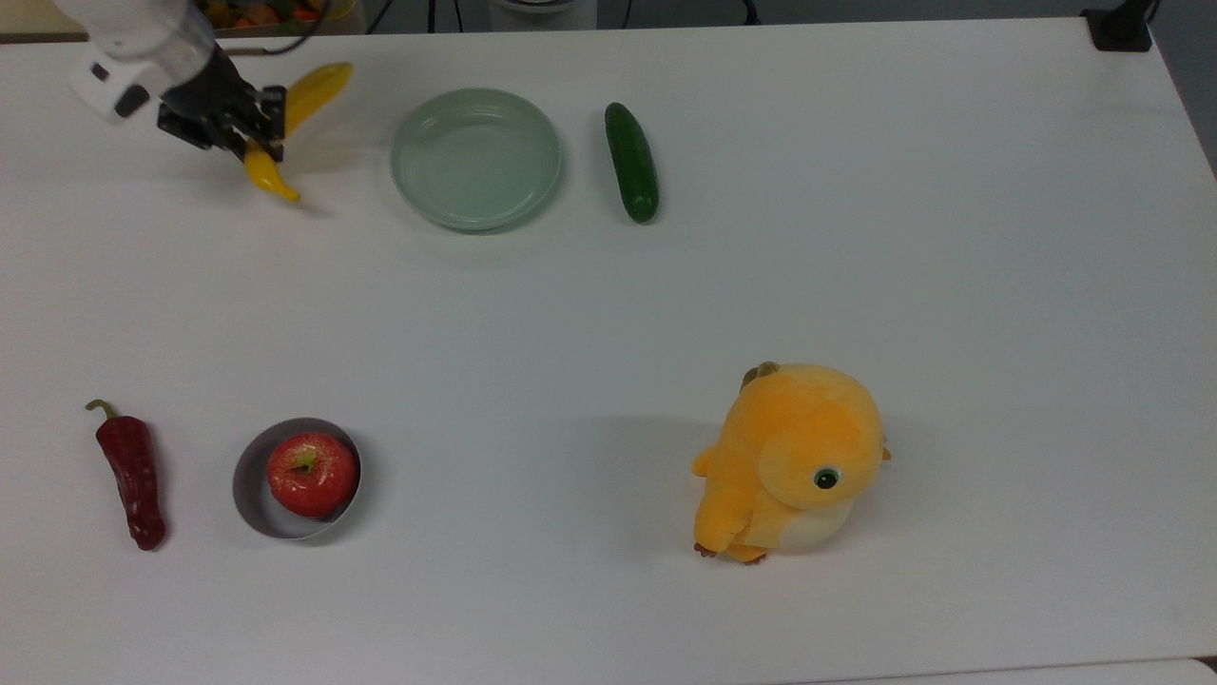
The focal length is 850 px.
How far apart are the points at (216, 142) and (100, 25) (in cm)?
21.5
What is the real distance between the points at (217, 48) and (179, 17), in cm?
6.8
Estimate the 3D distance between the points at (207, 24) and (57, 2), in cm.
12.6
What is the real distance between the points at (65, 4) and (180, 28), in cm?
8.5
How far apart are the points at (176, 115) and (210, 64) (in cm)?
11.2
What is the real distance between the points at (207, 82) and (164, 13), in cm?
8.4
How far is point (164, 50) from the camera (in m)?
0.722
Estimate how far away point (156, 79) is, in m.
0.738
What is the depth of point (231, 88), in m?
0.811
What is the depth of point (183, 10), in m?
0.724
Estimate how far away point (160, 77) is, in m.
0.739
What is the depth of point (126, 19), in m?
0.684
